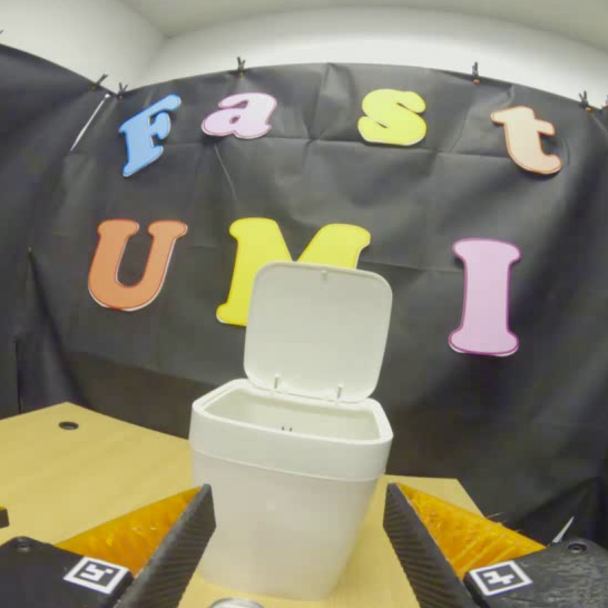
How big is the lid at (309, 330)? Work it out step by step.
Real size ≈ 19.6 cm
Opposite edges: (247, 322), (386, 340)
Size in pixels = √((386 − 247)² + (340 − 322)²) = 140 px
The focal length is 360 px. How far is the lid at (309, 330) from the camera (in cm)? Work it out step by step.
Distance = focal length × real size ÷ size in pixels = 360 × 19.6 ÷ 140 = 50.4 cm
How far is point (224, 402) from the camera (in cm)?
43.1
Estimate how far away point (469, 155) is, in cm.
75.8
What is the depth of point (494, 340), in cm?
72.7
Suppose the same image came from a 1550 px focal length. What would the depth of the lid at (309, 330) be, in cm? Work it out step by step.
Distance = focal length × real size ÷ size in pixels = 1550 × 19.6 ÷ 140 = 217.0 cm
